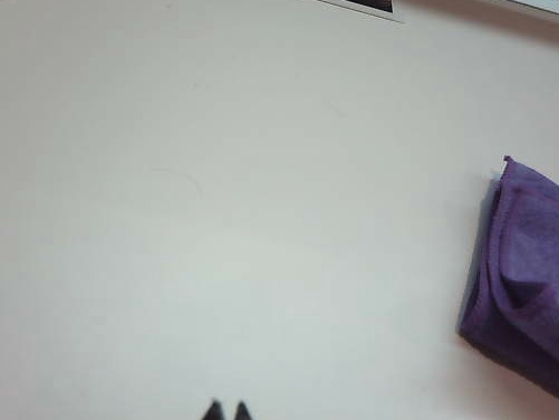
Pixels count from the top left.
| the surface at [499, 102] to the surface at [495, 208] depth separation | 128 mm. |
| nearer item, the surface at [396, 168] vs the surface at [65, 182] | The surface at [65, 182]. |
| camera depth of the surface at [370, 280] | 257 mm. |
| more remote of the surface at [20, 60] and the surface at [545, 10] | The surface at [545, 10]. |
